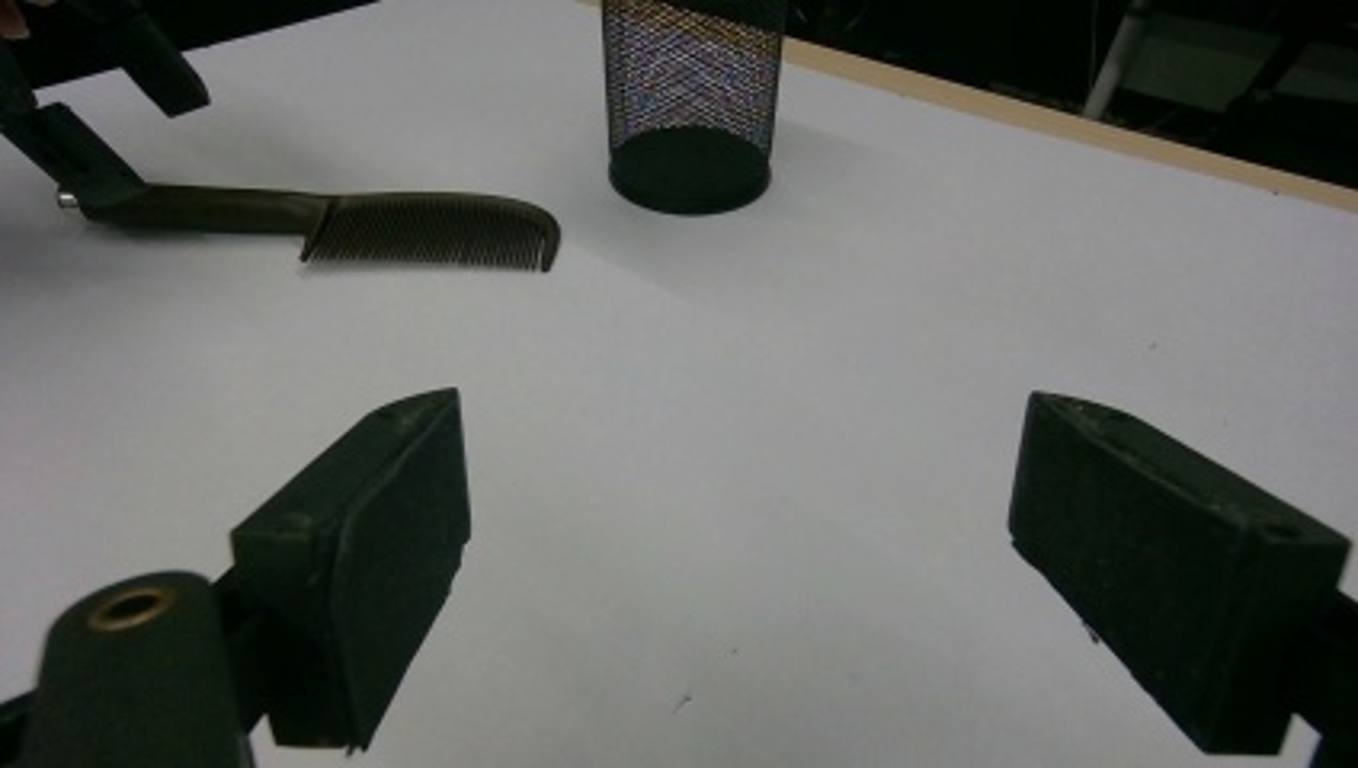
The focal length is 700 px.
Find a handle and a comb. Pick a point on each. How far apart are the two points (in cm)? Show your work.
Handle: pixel (187, 209), depth ≈ 30.5 cm
Comb: pixel (417, 228), depth ≈ 31.1 cm
Offset in the image plane ≈ 10.1 cm
Depth offset = 31.1 − 30.5 = 0.6 cm
Straight-line distance = √(offset in the image plane² + depth offset²) = √(10.1² + 0.6²) = 10.1 cm
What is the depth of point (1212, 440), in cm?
23.6
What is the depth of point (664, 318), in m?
0.278
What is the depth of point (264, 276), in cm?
29.4
